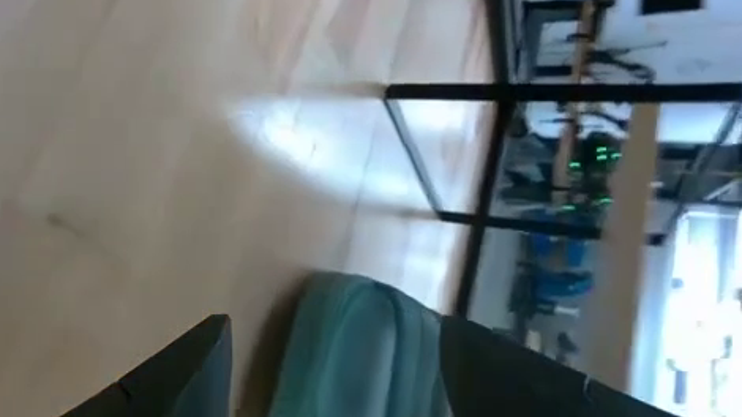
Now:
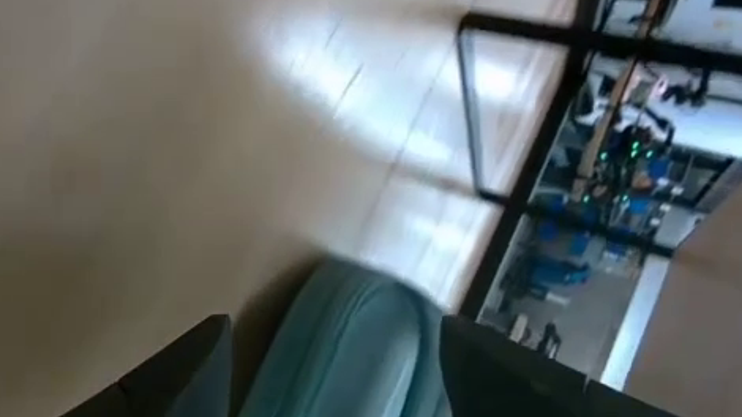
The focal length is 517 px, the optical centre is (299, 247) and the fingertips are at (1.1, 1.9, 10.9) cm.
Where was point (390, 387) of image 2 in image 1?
[385, 363]
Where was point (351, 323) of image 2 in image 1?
[345, 317]
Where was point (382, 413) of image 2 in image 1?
[380, 383]
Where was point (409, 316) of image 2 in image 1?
[389, 306]
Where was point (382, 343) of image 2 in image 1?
[376, 332]
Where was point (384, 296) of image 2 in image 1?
[367, 295]
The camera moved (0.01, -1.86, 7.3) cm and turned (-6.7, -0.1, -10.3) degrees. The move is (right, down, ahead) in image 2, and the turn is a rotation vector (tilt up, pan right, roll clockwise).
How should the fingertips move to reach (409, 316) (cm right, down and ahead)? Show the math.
In image 1: (389, 306)
Lens distortion: small
With the camera's turn undone = (389, 306) rotated by (6.7, 0.1, 10.3) degrees = (383, 261)
Shift in y = 261 - 316 = -55 px
Pixels from centre = 261 - 247 = 14 px
Depth = (focal length * move down - pixels from centre * move ahead) / shift = (517 * (-1.86) - 14 * 7.3) / (-55) = (-961.62 - 102.2) / (-55) = -1063.82 / (-55) = 19.3 cm
Right of the camera = (x - centre x) * depth / focal length = (409 - 299) * 19.3 / 517 = 4.1 cm
Down from the camera = (y - centre y) * depth / focal length = (316 - 247) * 19.3 / 517 = 2.6 cm
From the fingertips = (right, down, depth) - fingertips = (4.1, 2.6, 19.3) - (1.1, 1.9, 10.9) = (3.0, 0.7, 8.4) cm
Is that point where the fingertips would close? no
